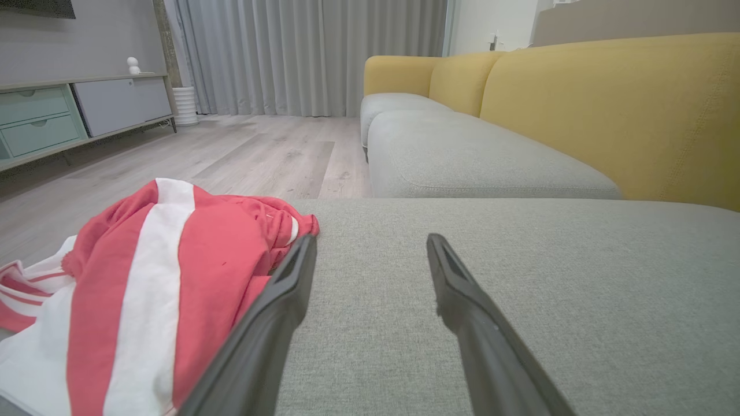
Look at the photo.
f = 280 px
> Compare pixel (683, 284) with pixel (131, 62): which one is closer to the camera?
pixel (683, 284)
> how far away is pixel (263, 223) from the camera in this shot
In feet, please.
0.9 feet
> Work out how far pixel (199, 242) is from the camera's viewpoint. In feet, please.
0.7 feet
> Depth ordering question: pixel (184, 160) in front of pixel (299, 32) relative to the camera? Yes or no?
yes
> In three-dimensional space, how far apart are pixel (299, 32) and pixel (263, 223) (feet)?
11.9 feet
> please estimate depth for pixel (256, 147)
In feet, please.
6.9 feet
